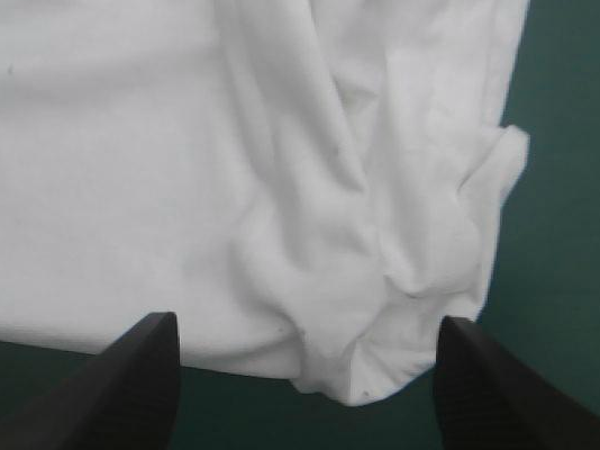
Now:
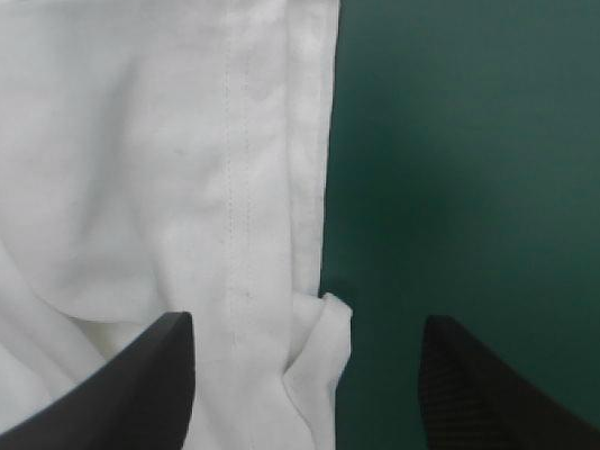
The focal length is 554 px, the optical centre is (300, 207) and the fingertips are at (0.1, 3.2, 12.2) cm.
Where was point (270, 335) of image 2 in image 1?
[458, 148]
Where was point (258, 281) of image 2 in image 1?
[456, 104]
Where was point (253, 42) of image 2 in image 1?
out of view
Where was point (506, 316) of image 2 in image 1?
out of view
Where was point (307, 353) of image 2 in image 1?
[485, 168]
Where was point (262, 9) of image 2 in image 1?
out of view
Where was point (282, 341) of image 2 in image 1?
[466, 155]
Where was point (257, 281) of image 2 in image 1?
[455, 104]
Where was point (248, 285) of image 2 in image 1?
[447, 102]
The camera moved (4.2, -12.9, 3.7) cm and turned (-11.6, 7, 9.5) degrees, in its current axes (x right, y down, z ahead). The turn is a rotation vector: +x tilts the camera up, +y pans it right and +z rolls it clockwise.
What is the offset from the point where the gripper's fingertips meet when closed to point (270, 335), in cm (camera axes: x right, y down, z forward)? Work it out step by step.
Same point in image 1: (458, 148)
Lens distortion: small
Without the rotation = (458, 148) rotated by (11.6, -7, -9.5) degrees = (371, 13)
Disparity in y = 13 - 335 = -322 px
Pixels from centre = 13 - 207 = -194 px
Depth = (focal length * move down - pixels from centre * move ahead) / disparity = (554 * (-12.9) - (-194) * 3.7) / (-322) = (-7146.6 - (-717.8)) / (-322) = -6428.8 / (-322) = 20.0 cm
Right of the camera = (x - centre x) * depth / focal length = (270 - 300) * 20.0 / 554 = -1.1 cm
Down from the camera = (y - centre y) * depth / focal length = (335 - 207) * 20.0 / 554 = 4.6 cm
From the fingertips = (right, down, depth) - fingertips = (-1.1, 4.6, 20.0) - (0.1, 3.2, 12.2) = (-1.2, 1.4, 7.8) cm
Is that point where the fingertips would close? no
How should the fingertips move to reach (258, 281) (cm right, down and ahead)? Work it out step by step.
Same point in image 1: (456, 104)
Lens distortion: small
Without the rotation = (456, 104) rotated by (11.6, -7, -9.5) degrees = (364, -34)
Disparity in y = -34 - 281 = -315 px
Pixels from centre = -34 - 207 = -241 px
Depth = (focal length * move down - pixels from centre * move ahead) / disparity = (554 * (-12.9) - (-241) * 3.7) / (-315) = (-7146.6 - (-891.7)) / (-315) = -6254.9 / (-315) = 19.9 cm
Right of the camera = (x - centre x) * depth / focal length = (258 - 300) * 19.9 / 554 = -1.5 cm
Down from the camera = (y - centre y) * depth / focal length = (281 - 207) * 19.9 / 554 = 2.7 cm
From the fingertips = (right, down, depth) - fingertips = (-1.5, 2.7, 19.9) - (0.1, 3.2, 12.2) = (-1.6, -0.5, 7.7) cm
Is that point where the fingertips would close? no
